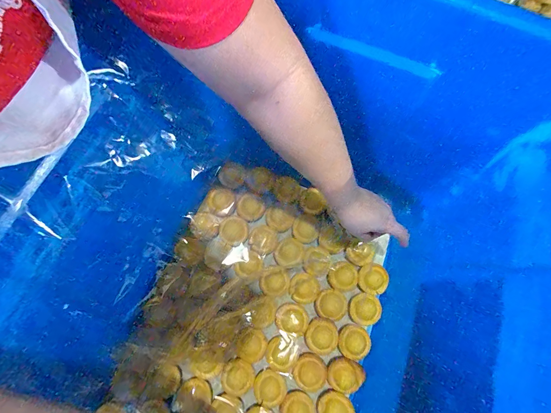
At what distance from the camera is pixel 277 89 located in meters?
0.30

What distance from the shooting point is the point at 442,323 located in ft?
1.80

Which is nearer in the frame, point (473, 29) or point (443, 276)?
point (473, 29)

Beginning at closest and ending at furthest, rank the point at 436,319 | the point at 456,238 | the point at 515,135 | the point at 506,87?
the point at 506,87 < the point at 515,135 < the point at 456,238 < the point at 436,319

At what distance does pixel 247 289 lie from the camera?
59.5 cm

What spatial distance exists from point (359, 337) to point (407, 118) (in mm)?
412

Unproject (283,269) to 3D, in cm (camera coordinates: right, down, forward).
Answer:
(1.8, 13.6, 61.4)

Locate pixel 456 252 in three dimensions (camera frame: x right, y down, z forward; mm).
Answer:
(327, 83, 513)

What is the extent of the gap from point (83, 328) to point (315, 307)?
0.40 meters

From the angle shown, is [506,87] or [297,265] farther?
[297,265]

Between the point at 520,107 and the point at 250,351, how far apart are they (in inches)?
22.17

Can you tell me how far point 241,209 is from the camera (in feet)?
2.06

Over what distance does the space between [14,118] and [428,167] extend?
0.50 m

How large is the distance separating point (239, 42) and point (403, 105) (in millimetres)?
235

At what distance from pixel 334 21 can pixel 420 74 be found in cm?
11.5

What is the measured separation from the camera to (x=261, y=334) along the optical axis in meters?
0.57

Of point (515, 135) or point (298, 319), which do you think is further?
point (298, 319)

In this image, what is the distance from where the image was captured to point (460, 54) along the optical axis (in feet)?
0.96

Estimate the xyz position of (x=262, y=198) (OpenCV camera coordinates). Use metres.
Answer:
(-0.029, -0.017, 0.637)

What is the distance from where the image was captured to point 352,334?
557mm

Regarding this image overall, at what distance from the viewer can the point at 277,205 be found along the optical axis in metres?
0.64

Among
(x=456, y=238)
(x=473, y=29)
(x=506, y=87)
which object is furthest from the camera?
(x=456, y=238)

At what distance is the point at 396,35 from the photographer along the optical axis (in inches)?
11.71
